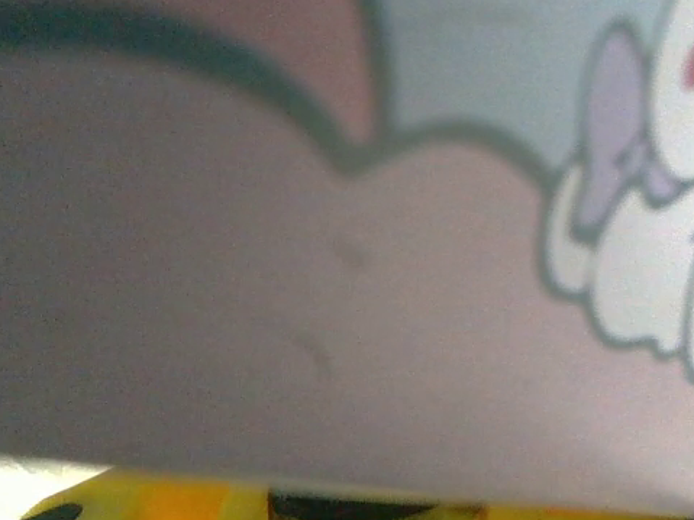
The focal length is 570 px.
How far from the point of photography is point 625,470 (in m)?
0.053

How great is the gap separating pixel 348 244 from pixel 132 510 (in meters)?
0.042

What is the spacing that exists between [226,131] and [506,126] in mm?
22

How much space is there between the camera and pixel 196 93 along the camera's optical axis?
0.038 m

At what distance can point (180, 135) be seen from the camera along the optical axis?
0.038 metres

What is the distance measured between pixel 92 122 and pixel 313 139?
0.015m

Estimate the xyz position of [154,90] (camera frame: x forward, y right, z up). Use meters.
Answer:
(0.037, -0.013, 0.011)

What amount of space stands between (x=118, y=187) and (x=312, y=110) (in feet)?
0.047

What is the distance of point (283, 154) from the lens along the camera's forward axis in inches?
1.58

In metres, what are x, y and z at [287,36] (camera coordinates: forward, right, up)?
(0.038, -0.004, 0.015)

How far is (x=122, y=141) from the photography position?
0.037 metres

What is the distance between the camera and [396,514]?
67 millimetres

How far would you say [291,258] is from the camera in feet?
0.138

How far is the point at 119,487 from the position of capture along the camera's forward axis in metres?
0.067

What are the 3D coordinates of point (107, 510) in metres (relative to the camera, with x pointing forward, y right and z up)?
(0.062, -0.026, -0.027)

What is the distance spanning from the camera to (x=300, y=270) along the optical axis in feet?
0.139
